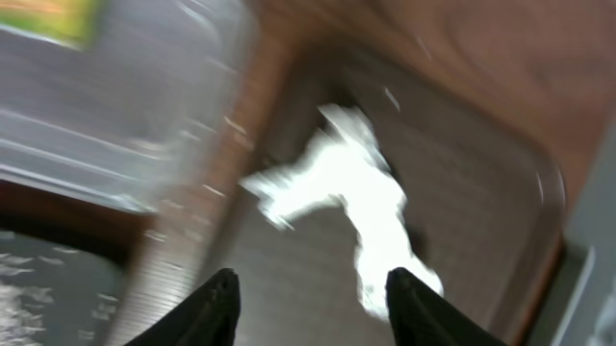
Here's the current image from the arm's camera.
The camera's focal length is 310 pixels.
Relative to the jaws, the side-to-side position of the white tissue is 2.2 cm to the right.
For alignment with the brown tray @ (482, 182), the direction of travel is right.
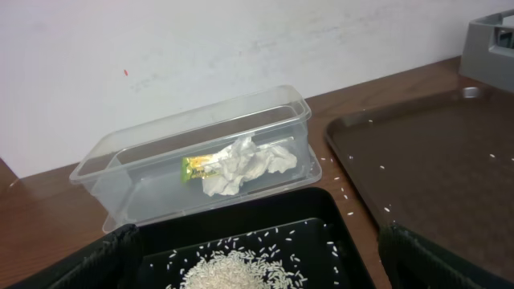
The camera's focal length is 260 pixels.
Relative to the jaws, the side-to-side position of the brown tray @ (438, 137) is 26.2 cm to the right.
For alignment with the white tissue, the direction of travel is left.
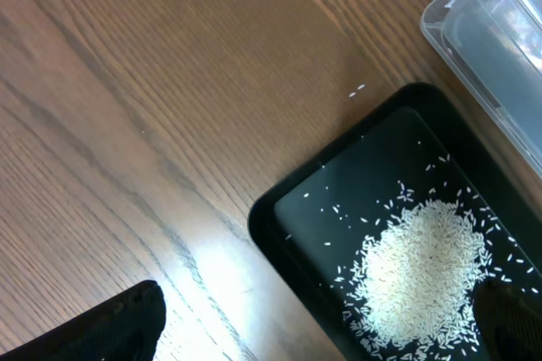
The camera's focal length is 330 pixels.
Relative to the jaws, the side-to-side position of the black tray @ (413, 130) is 8.6 cm to the right.
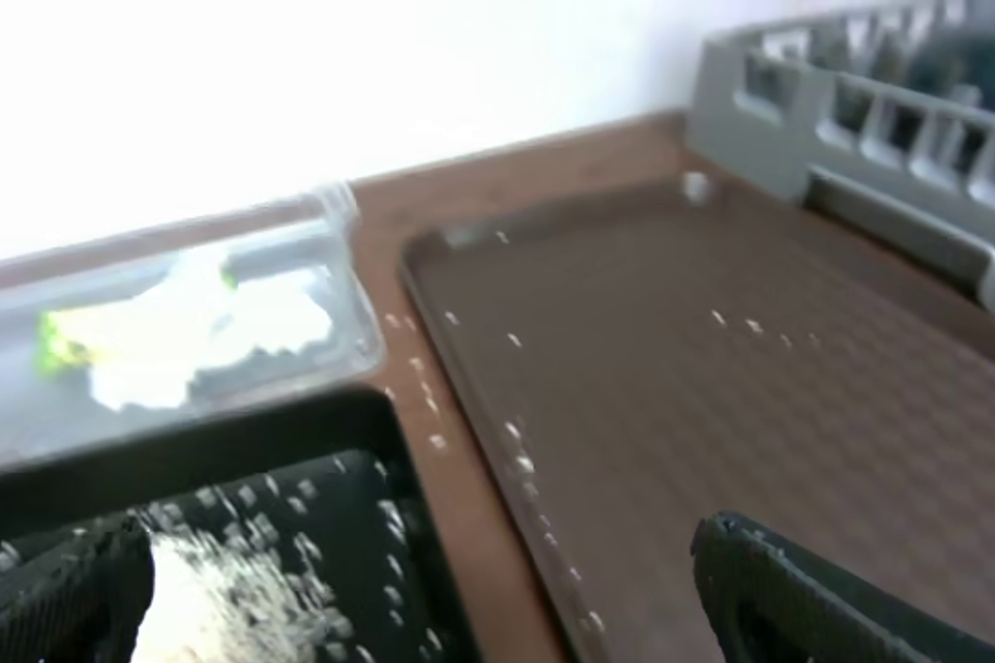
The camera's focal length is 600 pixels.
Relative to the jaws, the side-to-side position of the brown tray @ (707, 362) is 16.6 cm to the right.
